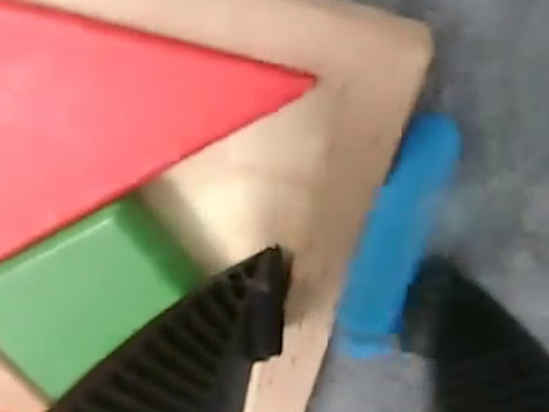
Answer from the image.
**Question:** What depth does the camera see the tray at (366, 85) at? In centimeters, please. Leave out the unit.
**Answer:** 10.1

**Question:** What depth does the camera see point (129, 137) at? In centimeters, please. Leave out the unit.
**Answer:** 10.9

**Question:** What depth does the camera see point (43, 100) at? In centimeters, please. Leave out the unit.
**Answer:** 10.7

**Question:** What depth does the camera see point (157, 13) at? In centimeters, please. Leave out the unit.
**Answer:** 9.8

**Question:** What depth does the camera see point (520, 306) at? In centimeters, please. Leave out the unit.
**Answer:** 12.5

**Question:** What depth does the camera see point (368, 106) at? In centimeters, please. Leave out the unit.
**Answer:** 10.3

